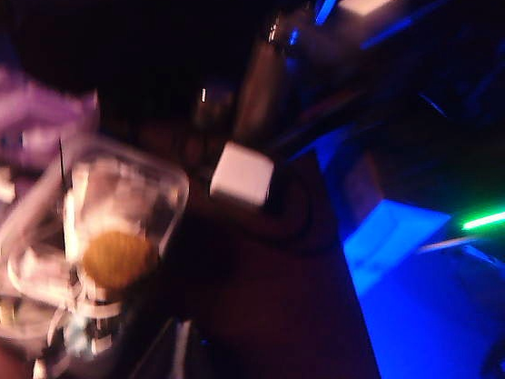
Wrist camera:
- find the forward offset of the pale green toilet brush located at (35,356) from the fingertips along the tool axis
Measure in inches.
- I don't see any pale green toilet brush in this image.
